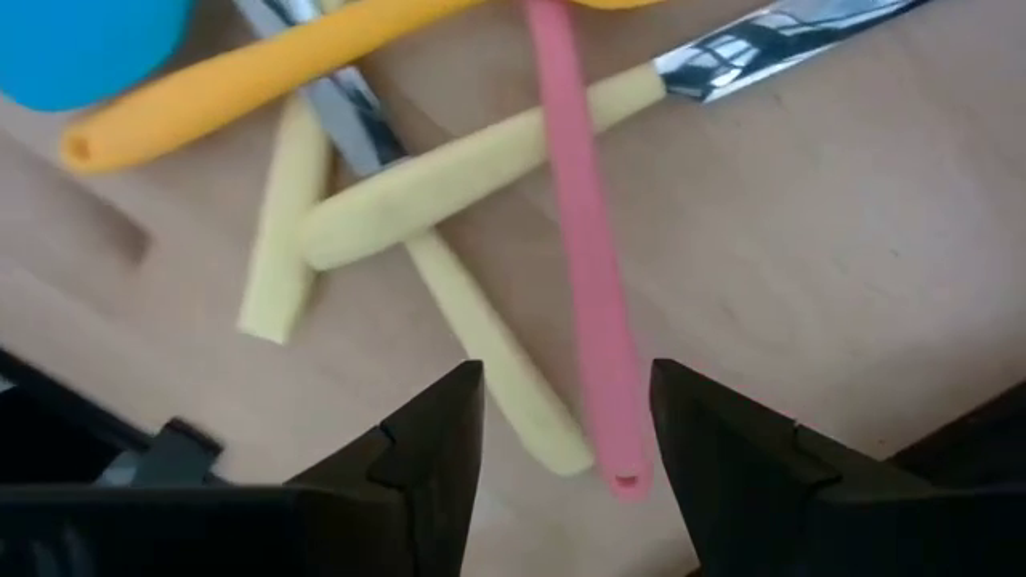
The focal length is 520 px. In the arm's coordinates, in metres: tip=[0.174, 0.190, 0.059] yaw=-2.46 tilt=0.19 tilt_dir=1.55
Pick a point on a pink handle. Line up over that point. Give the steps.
Pink handle: pixel (581, 274)
Where the gripper would land: (571, 290)
Offset right in the picture ~ 0.002 m
Offset up in the picture ~ 0.005 m
Picture right, in the arm's axes = (cos(yaw), sin(yaw)) = (cos(-2.46), sin(-2.46)) = (-0.777, -0.630)
Picture up, in the arm's axes = (-sin(yaw), cos(yaw)) = (0.630, -0.777)
Move = offset right * picture right + offset up * picture up = 0.002 * (-0.777, -0.630) + 0.005 * (0.630, -0.777) = (0.002, -0.005) m
Goal = tip + move = (0.174, 0.190) + (0.002, -0.005) = (0.176, 0.185) m
Length of the move = sqrt(0.002**2 + (-0.005)**2) = 0.005 m
Lined up before the move (within 0.02 m)? 0.005 < 0.02, so yes
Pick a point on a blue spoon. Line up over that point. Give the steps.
Blue spoon: pixel (72, 39)
Where the gripper would land: (571, 290)
Offset right in the picture ~ -0.129 m
Offset up in the picture ~ 0.062 m
Picture right, in the arm's axes = (cos(yaw), sin(yaw)) = (cos(-2.46), sin(-2.46)) = (-0.777, -0.630)
Picture up, in the arm's axes = (-sin(yaw), cos(yaw)) = (0.630, -0.777)
Move = offset right * picture right + offset up * picture up = -0.129 * (-0.777, -0.630) + 0.062 * (0.630, -0.777) = (0.139, 0.033) m
Goal = tip + move = (0.174, 0.190) + (0.139, 0.033) = (0.313, 0.223) m
Length of the move = sqrt(0.139**2 + 0.033**2) = 0.143 m
Lined up before the move (within 0.02 m)? 0.143 >= 0.02, so no
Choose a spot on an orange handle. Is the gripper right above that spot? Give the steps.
Orange handle: pixel (241, 72)
Where the gripper would land: (571, 290)
Offset right in the picture ~ -0.086 m
Offset up in the picture ~ 0.054 m
Picture right, in the arm's axes = (cos(yaw), sin(yaw)) = (cos(-2.46), sin(-2.46)) = (-0.777, -0.630)
Picture up, in the arm's axes = (-sin(yaw), cos(yaw)) = (0.630, -0.777)
Move = offset right * picture right + offset up * picture up = -0.086 * (-0.777, -0.630) + 0.054 * (0.630, -0.777) = (0.101, 0.012) m
Goal = tip + move = (0.174, 0.190) + (0.101, 0.012) = (0.275, 0.202) m
Length of the move = sqrt(0.101**2 + 0.012**2) = 0.102 m
Lined up (within 0.02 m)? 0.102 >= 0.02, so no
